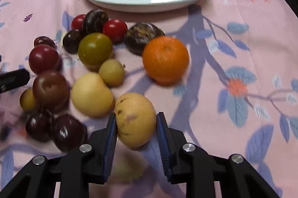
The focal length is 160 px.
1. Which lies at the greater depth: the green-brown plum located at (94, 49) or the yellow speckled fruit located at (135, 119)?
The green-brown plum.
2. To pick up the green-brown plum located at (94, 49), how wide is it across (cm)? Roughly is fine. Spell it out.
Four centimetres.
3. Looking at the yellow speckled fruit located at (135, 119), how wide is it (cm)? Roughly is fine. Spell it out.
Three centimetres.
